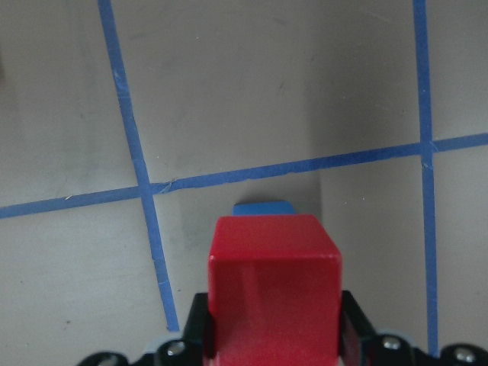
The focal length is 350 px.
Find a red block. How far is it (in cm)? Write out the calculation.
Pixel: (275, 264)
Edges: (209, 290), (340, 290)
Size in the image = 340 - 209 = 131 px
Physical size ~ 4.9 cm
Depth = focal length * physical size / size in the image = 350 * 4.9 / 131 = 13.1 cm
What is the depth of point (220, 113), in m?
0.283
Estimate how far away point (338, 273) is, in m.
0.130
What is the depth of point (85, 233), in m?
0.301
